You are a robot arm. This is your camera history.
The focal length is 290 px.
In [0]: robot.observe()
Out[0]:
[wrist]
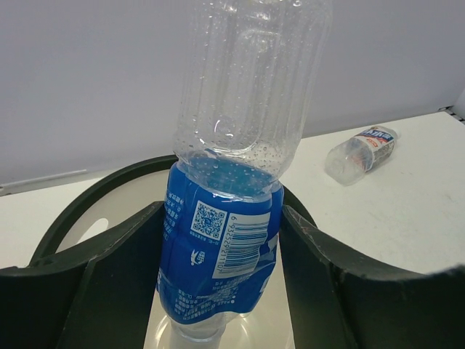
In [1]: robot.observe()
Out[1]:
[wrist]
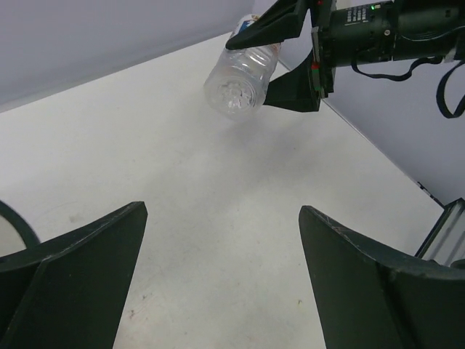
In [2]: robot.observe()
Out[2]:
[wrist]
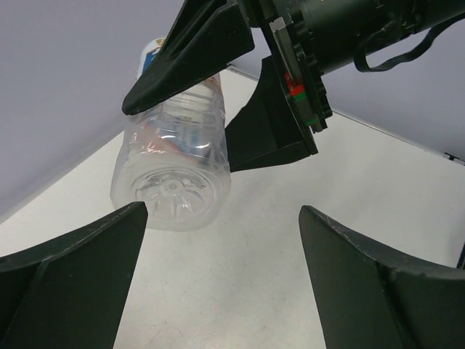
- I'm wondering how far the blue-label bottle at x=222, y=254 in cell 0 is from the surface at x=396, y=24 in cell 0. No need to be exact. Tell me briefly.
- That's roughly 65 centimeters.
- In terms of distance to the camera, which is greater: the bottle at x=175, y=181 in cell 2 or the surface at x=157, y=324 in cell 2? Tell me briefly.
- I think the surface at x=157, y=324 in cell 2.
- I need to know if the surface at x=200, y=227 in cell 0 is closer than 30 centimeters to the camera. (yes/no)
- yes
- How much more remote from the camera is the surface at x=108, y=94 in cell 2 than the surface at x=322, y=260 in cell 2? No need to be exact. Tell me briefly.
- Around 52 centimeters, I think.
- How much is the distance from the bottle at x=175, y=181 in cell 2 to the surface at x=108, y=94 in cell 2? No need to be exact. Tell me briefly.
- 58 centimeters or so.
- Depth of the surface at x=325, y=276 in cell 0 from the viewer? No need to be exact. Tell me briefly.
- Looks like 7 centimeters.
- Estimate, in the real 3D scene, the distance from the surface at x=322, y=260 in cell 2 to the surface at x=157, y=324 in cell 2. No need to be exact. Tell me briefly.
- Straight line: 40 centimeters.
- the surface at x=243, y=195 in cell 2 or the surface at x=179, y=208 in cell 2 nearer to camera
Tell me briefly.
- That's the surface at x=179, y=208 in cell 2.
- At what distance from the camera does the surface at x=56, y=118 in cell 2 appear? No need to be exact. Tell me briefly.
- I'd estimate 57 centimeters.
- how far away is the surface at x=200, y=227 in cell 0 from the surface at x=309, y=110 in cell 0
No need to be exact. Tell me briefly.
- My estimate is 60 centimeters.
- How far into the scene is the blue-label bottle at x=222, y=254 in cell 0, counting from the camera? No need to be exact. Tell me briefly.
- It's roughly 12 centimeters from the lens.
